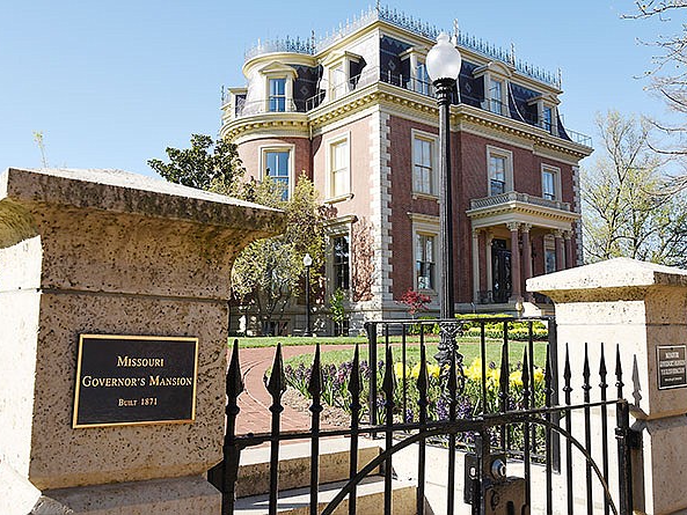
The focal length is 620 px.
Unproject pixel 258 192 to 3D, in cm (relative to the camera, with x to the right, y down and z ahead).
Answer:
(-323, -248, 2353)

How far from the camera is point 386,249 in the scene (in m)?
22.8

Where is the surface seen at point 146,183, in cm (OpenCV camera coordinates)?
(-60, -23, 187)

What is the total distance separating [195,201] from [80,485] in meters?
0.82

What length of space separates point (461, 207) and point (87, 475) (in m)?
24.7

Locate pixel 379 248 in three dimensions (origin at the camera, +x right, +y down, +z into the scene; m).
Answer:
(1.31, -0.34, 22.72)

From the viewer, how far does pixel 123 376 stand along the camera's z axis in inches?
65.4

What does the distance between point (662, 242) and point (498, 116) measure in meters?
15.0

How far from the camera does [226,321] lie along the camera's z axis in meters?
1.87

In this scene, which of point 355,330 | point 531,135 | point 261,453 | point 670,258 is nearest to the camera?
point 261,453

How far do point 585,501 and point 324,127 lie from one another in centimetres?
2277

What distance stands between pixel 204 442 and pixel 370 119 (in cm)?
2226

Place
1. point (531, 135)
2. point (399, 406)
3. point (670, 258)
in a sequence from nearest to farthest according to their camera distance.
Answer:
point (399, 406) < point (531, 135) < point (670, 258)

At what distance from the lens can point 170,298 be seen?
1782 mm

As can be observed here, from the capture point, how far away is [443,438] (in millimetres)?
5161

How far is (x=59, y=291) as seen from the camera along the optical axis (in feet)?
5.20

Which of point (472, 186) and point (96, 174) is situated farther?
point (472, 186)

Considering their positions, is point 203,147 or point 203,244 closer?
point 203,244

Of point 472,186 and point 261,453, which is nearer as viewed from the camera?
point 261,453

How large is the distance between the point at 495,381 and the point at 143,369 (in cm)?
496

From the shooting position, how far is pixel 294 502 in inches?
133

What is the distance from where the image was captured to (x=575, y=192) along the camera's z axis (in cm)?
3112

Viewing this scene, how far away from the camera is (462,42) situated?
28.4 meters
